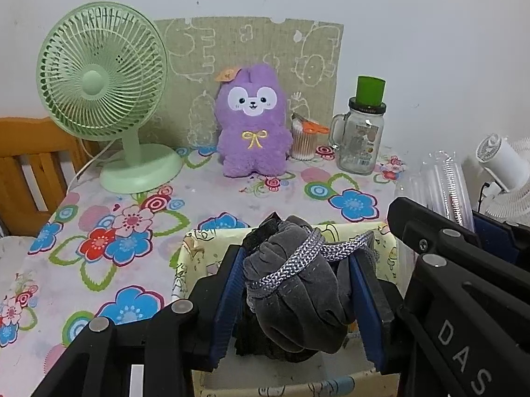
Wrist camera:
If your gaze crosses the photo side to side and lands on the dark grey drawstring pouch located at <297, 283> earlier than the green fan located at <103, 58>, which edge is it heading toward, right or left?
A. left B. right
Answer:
A. left
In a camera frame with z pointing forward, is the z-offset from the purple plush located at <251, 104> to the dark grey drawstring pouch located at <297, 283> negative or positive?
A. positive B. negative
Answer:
B. negative
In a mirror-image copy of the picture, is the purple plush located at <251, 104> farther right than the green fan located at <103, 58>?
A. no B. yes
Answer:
A. no
